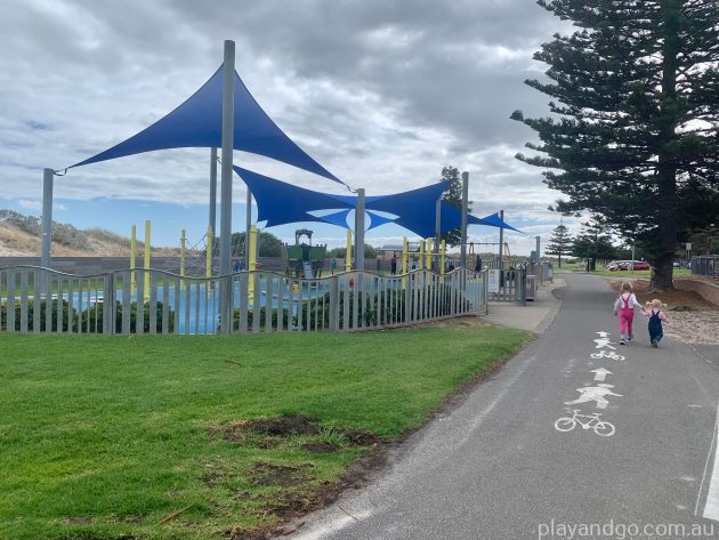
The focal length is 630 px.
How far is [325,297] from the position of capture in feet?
39.7

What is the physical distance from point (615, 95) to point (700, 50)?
318 cm

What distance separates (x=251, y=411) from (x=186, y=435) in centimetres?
85

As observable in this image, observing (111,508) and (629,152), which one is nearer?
(111,508)

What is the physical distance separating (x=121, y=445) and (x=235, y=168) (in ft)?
52.1

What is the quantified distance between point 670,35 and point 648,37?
5.31 ft

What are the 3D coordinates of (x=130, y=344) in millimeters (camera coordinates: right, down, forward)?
(-3442, 1116, 9484)

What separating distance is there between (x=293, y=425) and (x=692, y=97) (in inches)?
884

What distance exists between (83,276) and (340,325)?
467 centimetres

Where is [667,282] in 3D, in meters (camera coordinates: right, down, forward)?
(12.17, 0.50, 24.94)

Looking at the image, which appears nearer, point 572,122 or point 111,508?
point 111,508

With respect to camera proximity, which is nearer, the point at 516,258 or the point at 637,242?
the point at 637,242

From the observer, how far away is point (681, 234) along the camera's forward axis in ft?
85.9

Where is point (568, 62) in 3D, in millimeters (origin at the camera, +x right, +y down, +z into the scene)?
(8149, -8082, 24531)

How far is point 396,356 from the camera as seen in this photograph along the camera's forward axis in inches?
360

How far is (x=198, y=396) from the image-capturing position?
6.27 metres

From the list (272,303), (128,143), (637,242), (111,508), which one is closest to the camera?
(111,508)

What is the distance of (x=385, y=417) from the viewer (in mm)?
5824

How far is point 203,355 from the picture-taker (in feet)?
28.6

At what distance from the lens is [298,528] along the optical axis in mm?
3609

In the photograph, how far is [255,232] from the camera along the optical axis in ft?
52.7

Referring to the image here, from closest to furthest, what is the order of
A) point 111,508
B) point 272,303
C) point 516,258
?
1. point 111,508
2. point 272,303
3. point 516,258

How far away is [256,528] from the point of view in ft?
11.7
